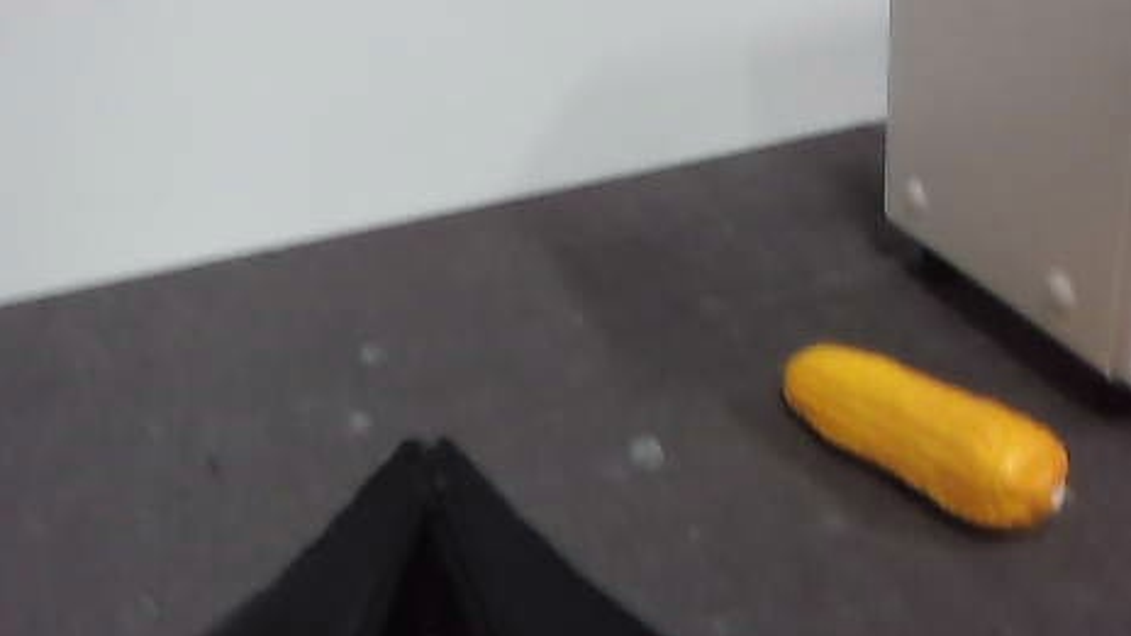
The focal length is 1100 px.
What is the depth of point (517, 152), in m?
0.81
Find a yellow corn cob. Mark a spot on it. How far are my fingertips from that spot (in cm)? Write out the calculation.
Where the fingertips would meet: pixel (434, 518), depth ≈ 12.3 cm
Yellow corn cob: pixel (927, 434), depth ≈ 43.9 cm
Forward = object depth − fingertip depth = 43.9 − 12.3 = 31.6 cm
Right of the fingertips ≈ 19.7 cm
Down from the fingertips ≈ 4.2 cm
Total distance = √(forward² + right² + down²) = √(31.6² + 19.7² + 4.2²) = 37.5 cm
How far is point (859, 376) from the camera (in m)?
0.48
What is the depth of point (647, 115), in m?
0.82
